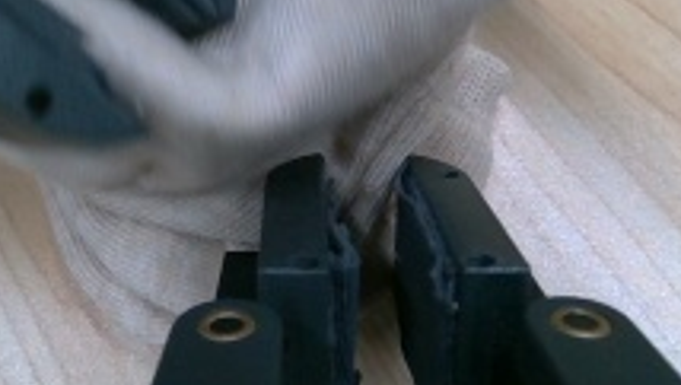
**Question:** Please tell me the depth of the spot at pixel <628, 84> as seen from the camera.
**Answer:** 13.0 centimetres

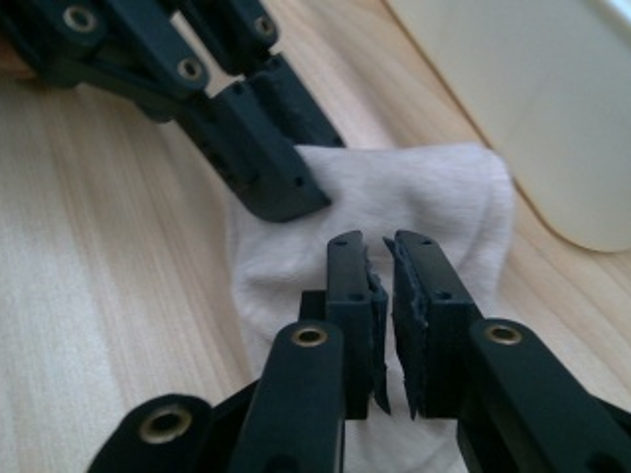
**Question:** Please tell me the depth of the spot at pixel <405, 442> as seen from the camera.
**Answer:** 10.3 centimetres

